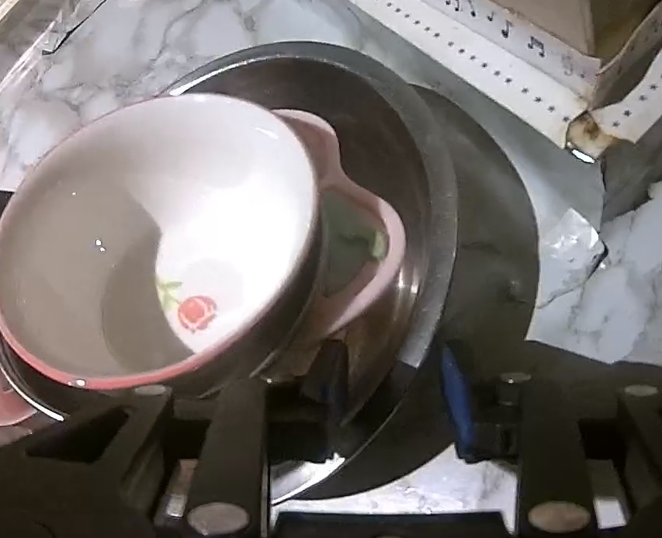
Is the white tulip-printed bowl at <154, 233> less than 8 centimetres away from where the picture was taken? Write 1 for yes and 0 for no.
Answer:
0
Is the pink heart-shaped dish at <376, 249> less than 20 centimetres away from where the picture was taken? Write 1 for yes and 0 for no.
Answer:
1
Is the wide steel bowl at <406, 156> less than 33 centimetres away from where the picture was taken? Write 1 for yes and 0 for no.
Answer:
1
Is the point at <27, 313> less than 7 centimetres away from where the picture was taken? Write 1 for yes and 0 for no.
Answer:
0
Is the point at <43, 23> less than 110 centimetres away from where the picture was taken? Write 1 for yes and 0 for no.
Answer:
1
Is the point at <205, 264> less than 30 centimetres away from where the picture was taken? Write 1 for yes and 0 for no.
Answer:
1
